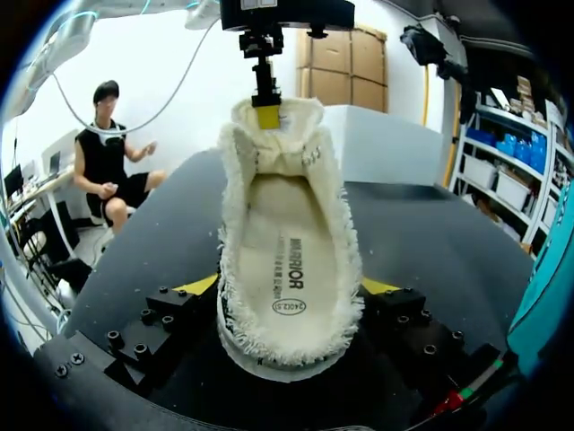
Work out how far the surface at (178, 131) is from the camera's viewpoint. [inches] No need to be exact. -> About 51 in.
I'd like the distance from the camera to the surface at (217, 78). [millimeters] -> It's 1137 mm away.
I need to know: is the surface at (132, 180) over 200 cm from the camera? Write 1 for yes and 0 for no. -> 0
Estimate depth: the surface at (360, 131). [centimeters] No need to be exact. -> I'd estimate 30 cm.
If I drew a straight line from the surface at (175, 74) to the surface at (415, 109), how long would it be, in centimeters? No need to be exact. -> Roughly 195 cm in a straight line.
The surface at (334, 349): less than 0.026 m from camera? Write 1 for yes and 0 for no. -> 0
